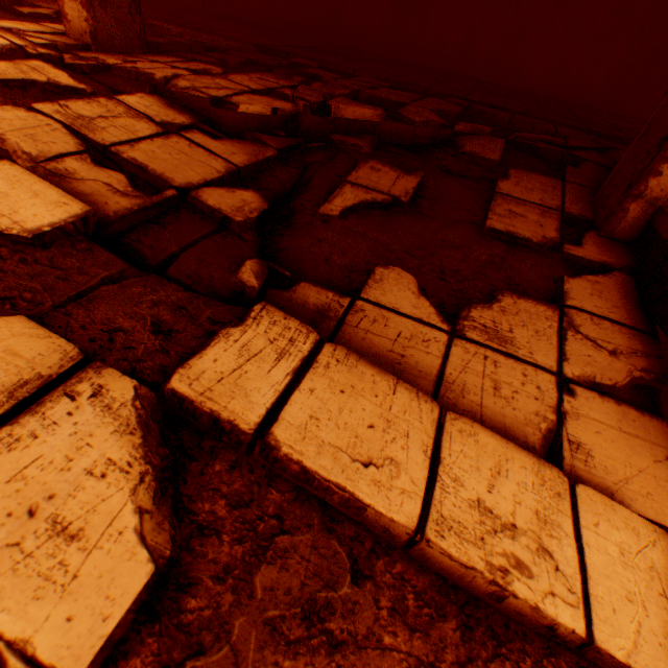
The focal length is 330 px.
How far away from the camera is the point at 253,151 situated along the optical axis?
2523mm

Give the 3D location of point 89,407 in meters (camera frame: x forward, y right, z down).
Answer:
(0.91, -0.66, 0.20)

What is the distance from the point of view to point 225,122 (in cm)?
268

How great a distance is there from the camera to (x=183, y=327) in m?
1.28

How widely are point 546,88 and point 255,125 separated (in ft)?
27.7

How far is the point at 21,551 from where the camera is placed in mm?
688

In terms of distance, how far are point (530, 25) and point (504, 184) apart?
7.49 metres

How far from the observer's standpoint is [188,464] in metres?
1.00

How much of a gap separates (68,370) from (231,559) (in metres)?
0.71

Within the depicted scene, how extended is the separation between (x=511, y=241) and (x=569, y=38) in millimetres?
8240

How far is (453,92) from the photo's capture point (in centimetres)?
505

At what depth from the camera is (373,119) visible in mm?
3123

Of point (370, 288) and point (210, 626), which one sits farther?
point (370, 288)

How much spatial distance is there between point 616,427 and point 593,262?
1309mm

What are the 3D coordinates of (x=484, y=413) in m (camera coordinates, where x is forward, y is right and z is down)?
(1.52, 0.68, 0.36)

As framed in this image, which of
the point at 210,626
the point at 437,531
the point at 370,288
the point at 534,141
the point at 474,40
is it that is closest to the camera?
the point at 210,626

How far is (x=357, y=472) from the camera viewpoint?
3.38ft

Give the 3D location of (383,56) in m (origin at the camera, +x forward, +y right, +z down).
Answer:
(8.48, 1.26, -7.04)

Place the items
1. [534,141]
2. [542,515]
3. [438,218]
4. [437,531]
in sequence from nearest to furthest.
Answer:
[437,531], [542,515], [438,218], [534,141]

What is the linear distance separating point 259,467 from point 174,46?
16.6 ft

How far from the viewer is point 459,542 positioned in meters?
1.00

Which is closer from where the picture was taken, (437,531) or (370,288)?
(437,531)

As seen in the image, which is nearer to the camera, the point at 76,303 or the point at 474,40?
the point at 76,303
